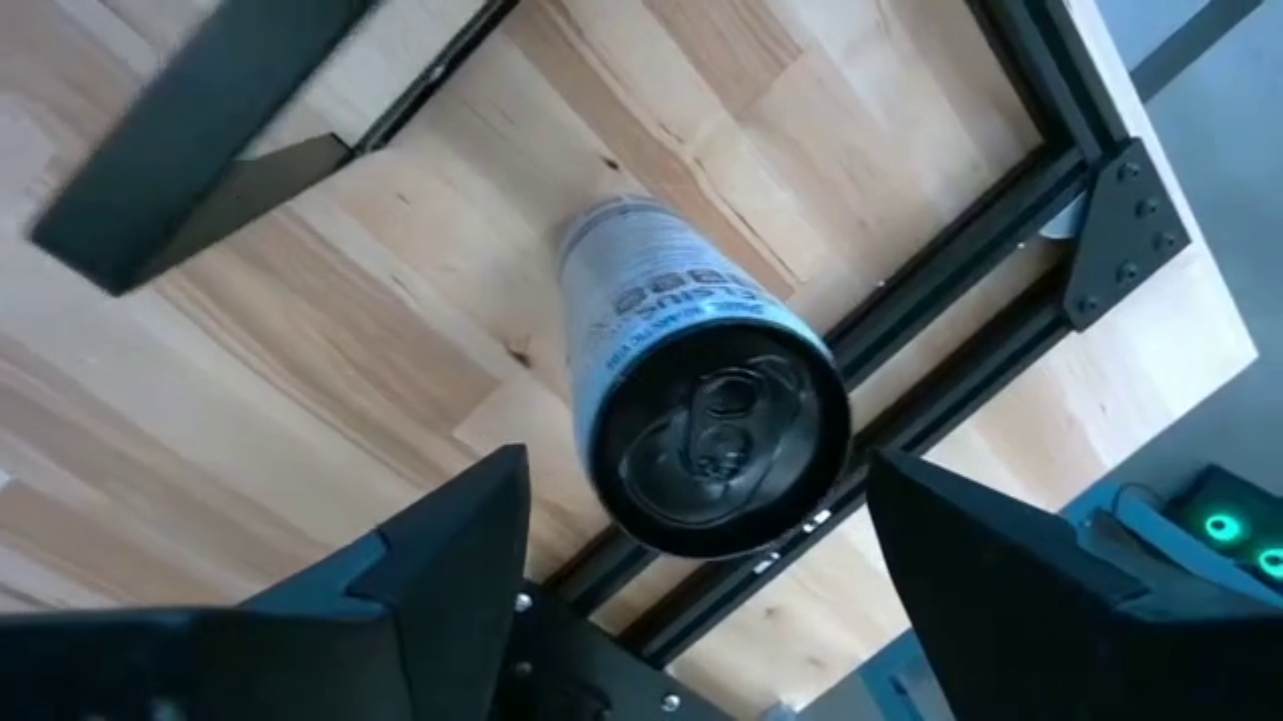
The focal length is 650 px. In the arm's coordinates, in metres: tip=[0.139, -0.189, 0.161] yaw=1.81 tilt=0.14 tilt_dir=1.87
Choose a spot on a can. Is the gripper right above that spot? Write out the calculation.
Can: pixel (706, 383)
Spot straight below the gripper: (691, 418)
Gap right in the image ≈ 0.003 m
Gap up in the image ≈ 0.008 m
Image right, in the arm's axes = (cos(yaw), sin(yaw)) = (cos(1.81), sin(1.81)) = (-0.237, 0.972)
Image up, in the arm's axes = (-sin(yaw), cos(yaw)) = (-0.972, -0.237)
Move = gap right × image right + gap up × image up = 0.003 × (-0.237, 0.972) + 0.008 × (-0.972, -0.237) = (-0.008, 0.001) m
New position = tip + move = (0.139, -0.189) + (-0.008, 0.001) = (0.131, -0.188) m
Distance to move = √((-0.008)² + 0.001²) = 0.008 m
Lined up (within 0.02 m)? 0.008 < 0.02, so yes
